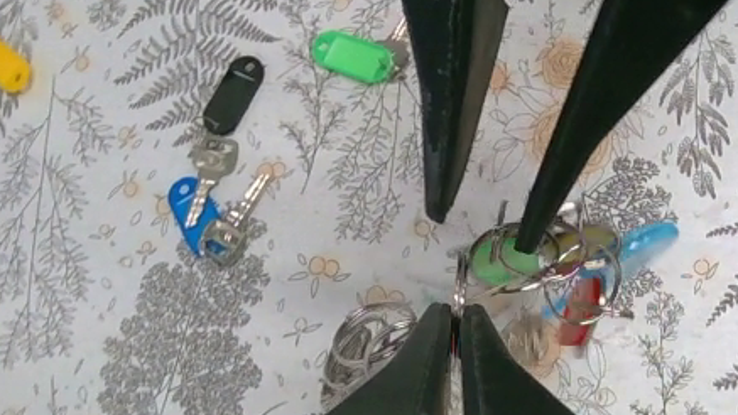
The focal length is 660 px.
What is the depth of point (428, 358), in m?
0.108
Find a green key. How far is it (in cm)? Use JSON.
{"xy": [338, 51], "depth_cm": 36.1}
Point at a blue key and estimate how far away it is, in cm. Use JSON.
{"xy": [181, 194], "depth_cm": 35.5}
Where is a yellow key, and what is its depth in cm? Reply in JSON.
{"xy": [4, 68], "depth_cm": 38.3}
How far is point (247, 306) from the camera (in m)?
0.341
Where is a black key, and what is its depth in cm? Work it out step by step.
Position in the image: (222, 115)
Opposite edges: (213, 132), (253, 58)
Size in the image = √((253 − 213)² + (132 − 58)²) = 84 px
Physical size ≈ 4.8 cm
Distance from the camera = focal length × physical size / size in the image = 660 × 4.8 / 84 = 37.7 cm
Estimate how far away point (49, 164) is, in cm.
37.3
